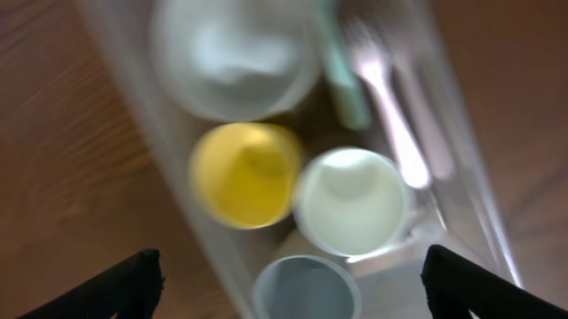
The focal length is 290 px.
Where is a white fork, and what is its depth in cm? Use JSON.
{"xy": [369, 54], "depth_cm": 25.5}
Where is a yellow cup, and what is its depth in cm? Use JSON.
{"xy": [245, 163], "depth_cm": 26.9}
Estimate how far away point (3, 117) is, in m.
0.344
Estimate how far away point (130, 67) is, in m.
0.301
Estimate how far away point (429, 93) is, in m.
0.255
